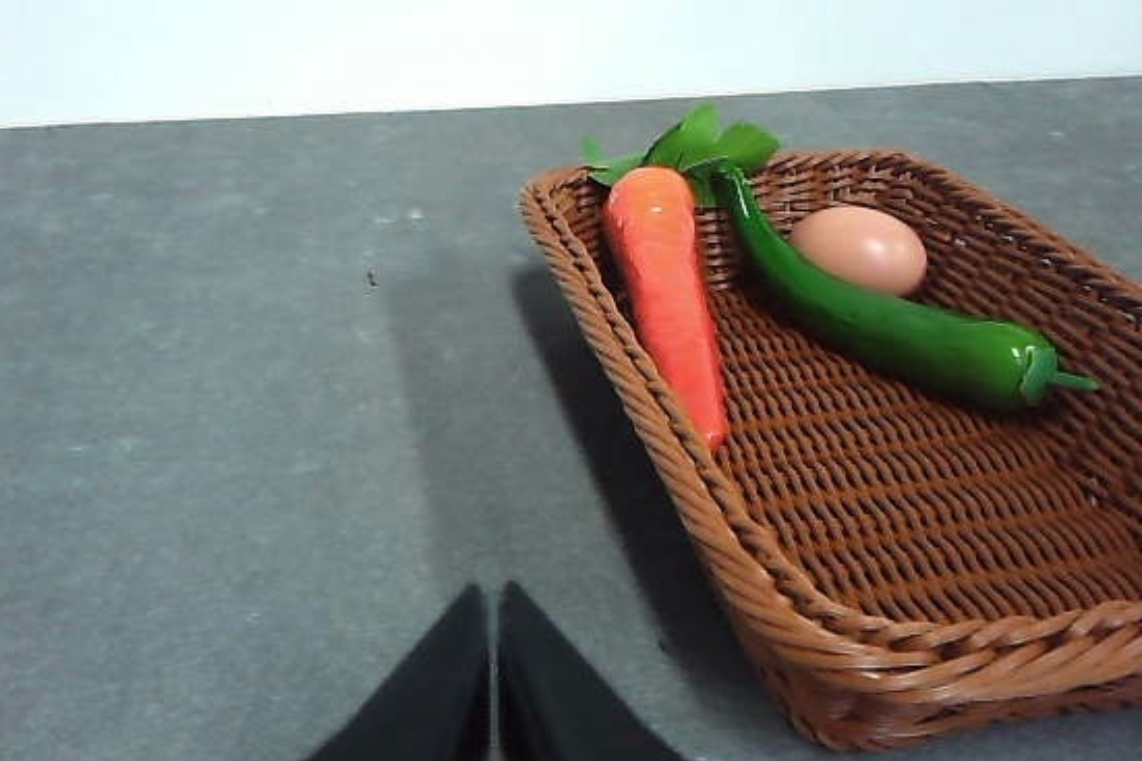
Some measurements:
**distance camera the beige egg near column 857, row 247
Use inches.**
16.0 in

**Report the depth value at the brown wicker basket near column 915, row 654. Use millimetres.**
192 mm

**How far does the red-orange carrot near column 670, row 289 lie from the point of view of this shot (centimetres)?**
35.9 cm

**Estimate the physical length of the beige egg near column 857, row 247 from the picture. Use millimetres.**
57 mm

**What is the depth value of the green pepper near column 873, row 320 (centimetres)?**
36.9 cm

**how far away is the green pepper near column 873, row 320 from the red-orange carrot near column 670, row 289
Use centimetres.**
8.2 cm

